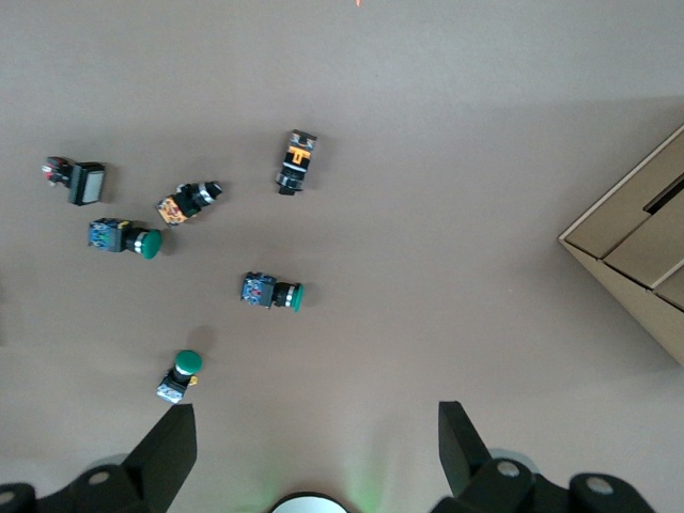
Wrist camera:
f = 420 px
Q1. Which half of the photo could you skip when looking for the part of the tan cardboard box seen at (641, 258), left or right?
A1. left

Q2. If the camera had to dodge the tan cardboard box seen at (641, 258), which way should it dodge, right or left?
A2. left

